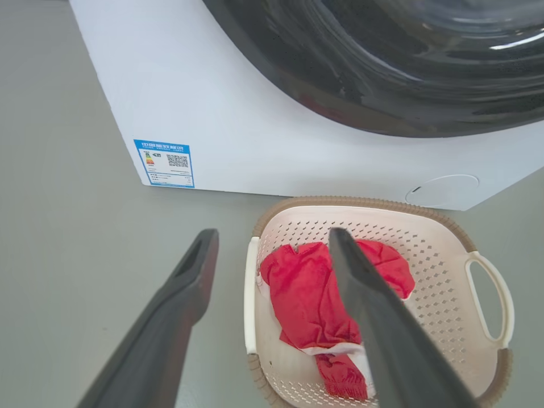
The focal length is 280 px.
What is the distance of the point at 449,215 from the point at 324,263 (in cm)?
35.1

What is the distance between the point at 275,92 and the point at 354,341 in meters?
0.32

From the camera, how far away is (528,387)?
1.441 ft

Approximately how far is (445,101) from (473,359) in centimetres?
31.5

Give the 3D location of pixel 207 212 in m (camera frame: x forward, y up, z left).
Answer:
(0.517, -0.015, 0.120)

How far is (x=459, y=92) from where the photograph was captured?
10.92 inches

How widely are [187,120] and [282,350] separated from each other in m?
0.35

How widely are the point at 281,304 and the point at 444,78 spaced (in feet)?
1.17

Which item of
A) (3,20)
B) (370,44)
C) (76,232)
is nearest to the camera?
(370,44)

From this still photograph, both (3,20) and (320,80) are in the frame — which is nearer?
(320,80)

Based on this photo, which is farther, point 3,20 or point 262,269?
point 3,20

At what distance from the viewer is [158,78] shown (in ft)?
1.00

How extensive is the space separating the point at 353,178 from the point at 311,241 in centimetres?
12.7

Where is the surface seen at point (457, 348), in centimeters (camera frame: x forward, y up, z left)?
(35.4, -19.5, -24.9)

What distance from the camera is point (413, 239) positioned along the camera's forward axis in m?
0.42

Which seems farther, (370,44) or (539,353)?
(539,353)

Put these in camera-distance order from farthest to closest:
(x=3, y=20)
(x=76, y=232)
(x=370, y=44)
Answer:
1. (x=3, y=20)
2. (x=76, y=232)
3. (x=370, y=44)

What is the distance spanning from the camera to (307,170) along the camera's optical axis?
0.45 metres

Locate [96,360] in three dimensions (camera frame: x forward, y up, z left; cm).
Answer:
(37.4, -21.8, 24.4)

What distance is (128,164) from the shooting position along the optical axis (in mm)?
546

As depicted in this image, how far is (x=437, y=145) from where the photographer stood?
38.1 cm

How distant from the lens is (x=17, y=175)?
0.50 meters

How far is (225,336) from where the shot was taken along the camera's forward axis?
1.366 ft
